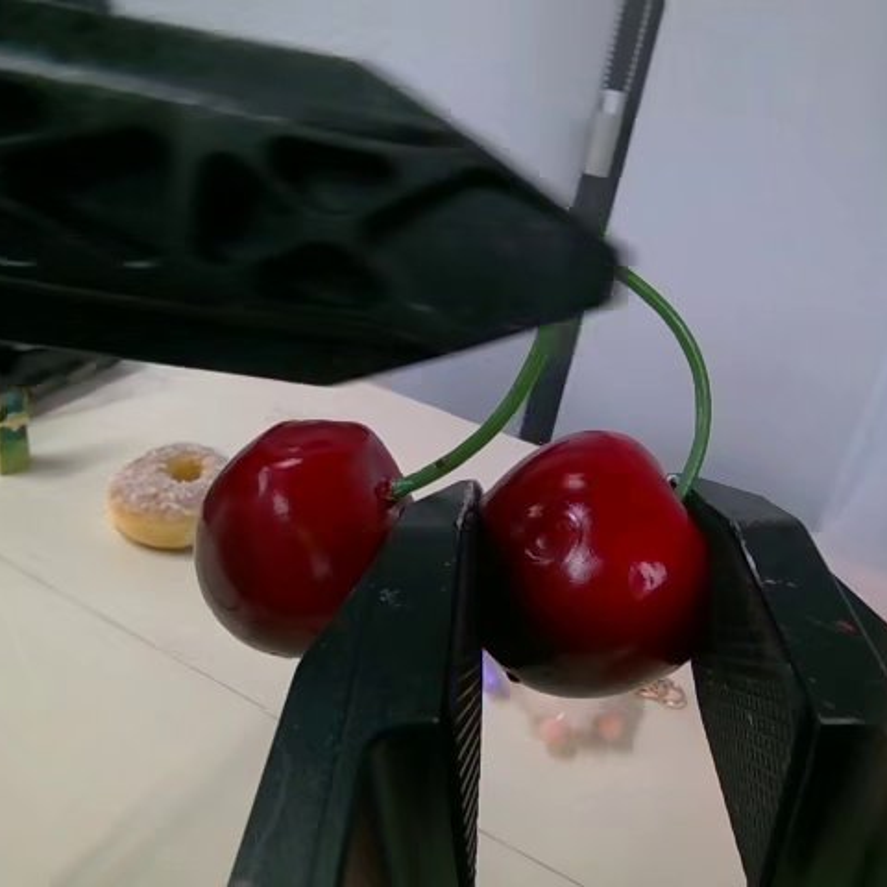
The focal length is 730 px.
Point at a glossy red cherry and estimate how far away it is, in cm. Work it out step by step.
Location: (594, 558)
Edge pixels: (593, 433), (593, 695)
Span in the image = 695 − 433 = 262 px
Actual span ≈ 3.0 cm
Distance from the camera = focal length × actual span / span in the image = 730 × 3.0 / 262 = 8.4 cm
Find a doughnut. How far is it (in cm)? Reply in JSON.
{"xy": [159, 490], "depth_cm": 42.5}
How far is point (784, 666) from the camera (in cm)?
6.0
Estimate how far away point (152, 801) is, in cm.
28.2
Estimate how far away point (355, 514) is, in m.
0.09
